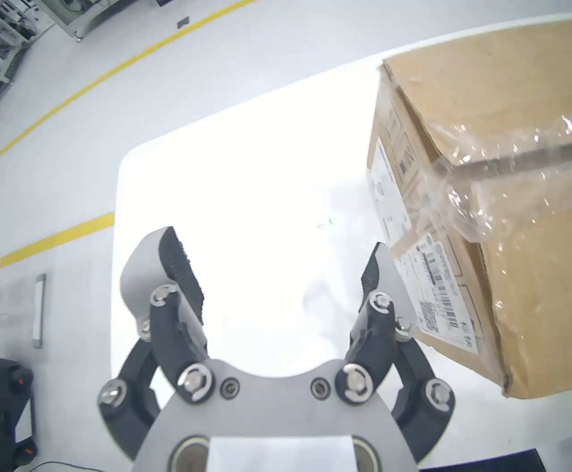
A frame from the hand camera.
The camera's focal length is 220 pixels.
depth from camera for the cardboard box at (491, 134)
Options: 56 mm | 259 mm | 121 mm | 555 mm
121 mm
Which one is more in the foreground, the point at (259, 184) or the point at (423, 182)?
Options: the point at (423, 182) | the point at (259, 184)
the point at (423, 182)
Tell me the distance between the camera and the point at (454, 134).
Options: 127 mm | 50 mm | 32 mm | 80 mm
127 mm
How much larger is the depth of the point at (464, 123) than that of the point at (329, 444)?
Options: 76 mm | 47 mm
76 mm
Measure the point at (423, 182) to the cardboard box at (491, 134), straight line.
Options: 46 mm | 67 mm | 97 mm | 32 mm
46 mm
